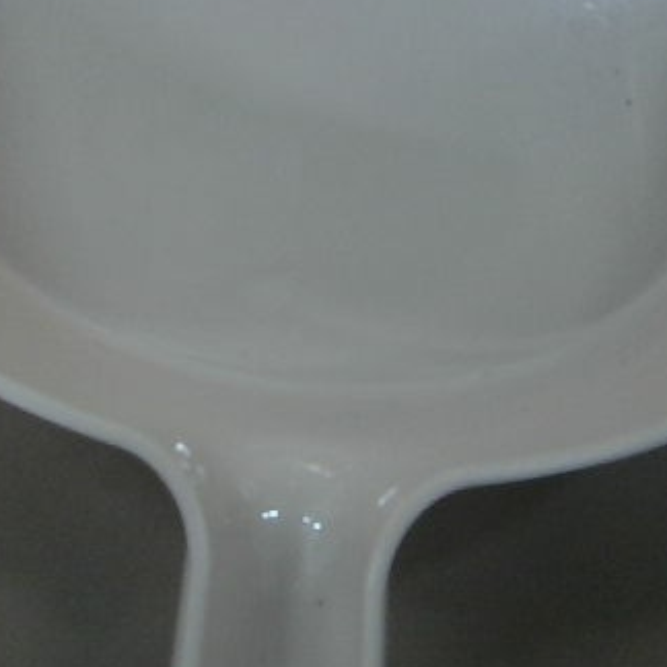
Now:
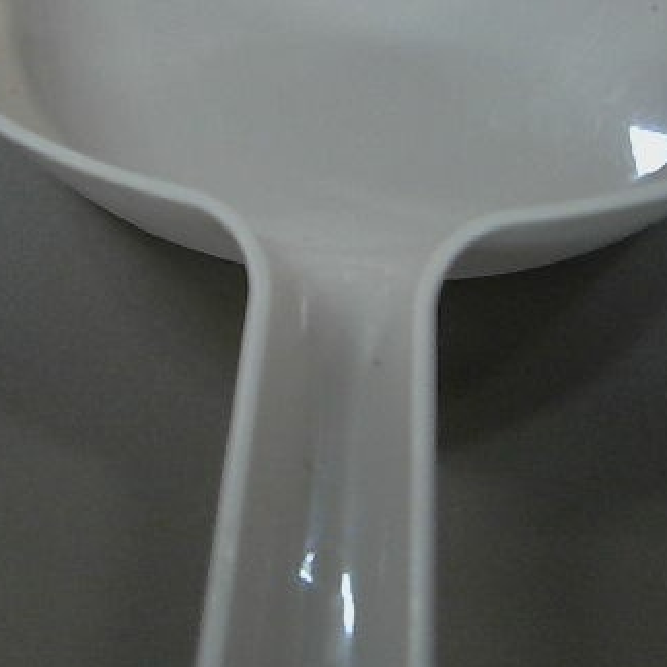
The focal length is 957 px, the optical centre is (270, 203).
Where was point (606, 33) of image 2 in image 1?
[574, 131]
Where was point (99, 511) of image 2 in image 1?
[19, 641]
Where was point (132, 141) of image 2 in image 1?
[55, 231]
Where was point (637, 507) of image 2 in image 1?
[559, 647]
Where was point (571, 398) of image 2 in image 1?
[505, 534]
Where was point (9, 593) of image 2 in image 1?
out of view
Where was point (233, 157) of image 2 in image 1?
[166, 255]
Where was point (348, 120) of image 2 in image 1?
[293, 217]
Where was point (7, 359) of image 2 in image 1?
out of view
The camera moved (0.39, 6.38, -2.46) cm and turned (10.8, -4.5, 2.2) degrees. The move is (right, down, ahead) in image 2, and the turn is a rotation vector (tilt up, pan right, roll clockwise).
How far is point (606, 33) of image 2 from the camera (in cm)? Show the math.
Match in image 1: (574, 131)
Lens distortion: small
Corrected for the turn = (574, 131) rotated by (-10.8, 4.5, -2.2) degrees = (660, 299)
Shift in y = 299 - 33 = 266 px
Pixels from centre = 299 - 203 = 96 px
Depth = (focal length × move down - pixels from centre × move ahead) / shift = (957 × 6.38 - 96 × (-2.46)) / 266 = (6105.66 - (-236.16)) / 266 = 6341.82 / 266 = 23.8 cm
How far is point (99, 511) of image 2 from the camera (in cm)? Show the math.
Match in image 1: (19, 641)
Lens distortion: small
Corrected for the turn = (19, 641) rotated by (-10.8, 4.5, -2.2) degrees = (96, 881)
Shift in y = 881 - 511 = 370 px
Pixels from centre = 881 - 203 = 678 px
Depth = (focal length × move down - pixels from centre × move ahead) / shift = (957 × 6.38 - 678 × (-2.46)) / 370 = (6105.66 - (-1667.88)) / 370 = 7773.54 / 370 = 21.0 cm
